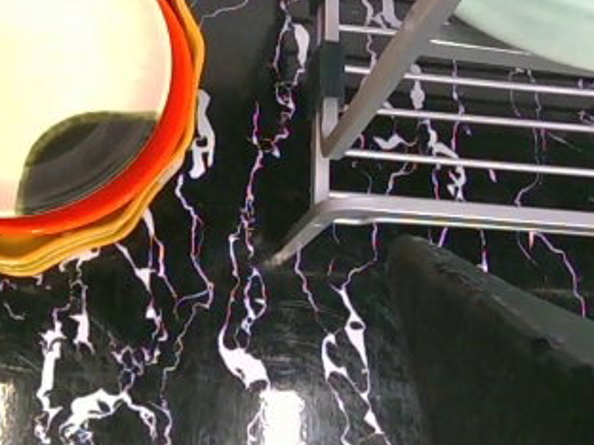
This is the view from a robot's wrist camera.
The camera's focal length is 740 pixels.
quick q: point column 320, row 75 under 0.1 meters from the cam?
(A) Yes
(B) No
(B)
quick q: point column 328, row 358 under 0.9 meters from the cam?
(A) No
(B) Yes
(B)
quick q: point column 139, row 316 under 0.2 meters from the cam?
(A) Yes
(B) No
(B)
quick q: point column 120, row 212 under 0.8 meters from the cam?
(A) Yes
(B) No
(A)
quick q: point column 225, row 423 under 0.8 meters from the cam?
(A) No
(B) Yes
(B)
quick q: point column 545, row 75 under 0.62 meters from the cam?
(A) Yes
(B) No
(A)
